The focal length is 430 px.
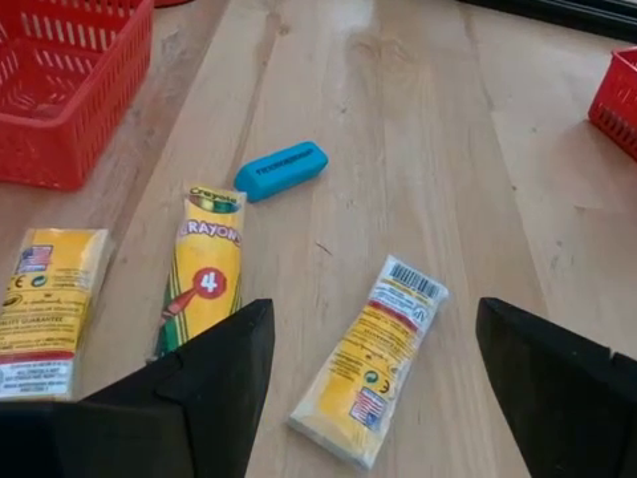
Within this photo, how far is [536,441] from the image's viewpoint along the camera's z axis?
8.0cm

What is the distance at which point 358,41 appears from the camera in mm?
389

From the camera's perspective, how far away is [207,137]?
28.0cm

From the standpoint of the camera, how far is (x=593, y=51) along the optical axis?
472 millimetres

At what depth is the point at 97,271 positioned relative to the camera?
0.191 m

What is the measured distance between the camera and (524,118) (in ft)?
1.179

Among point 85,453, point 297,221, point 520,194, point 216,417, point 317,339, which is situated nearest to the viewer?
point 85,453

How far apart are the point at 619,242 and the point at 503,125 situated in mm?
126

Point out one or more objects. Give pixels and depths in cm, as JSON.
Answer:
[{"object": "yellow packet", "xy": [372, 357], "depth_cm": 18.4}, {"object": "blue block", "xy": [282, 169], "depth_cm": 25.7}]

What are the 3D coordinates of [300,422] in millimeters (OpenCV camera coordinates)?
(-7, 74, 171)

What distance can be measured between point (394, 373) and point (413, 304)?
0.036m

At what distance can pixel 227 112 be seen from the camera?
299 millimetres

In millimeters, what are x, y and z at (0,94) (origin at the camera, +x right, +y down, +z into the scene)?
(-199, -90, 275)

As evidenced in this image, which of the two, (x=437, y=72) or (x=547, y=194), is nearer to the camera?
(x=547, y=194)

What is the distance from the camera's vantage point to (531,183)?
30.7 cm

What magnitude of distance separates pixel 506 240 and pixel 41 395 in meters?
0.251

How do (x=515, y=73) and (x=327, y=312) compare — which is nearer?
(x=327, y=312)
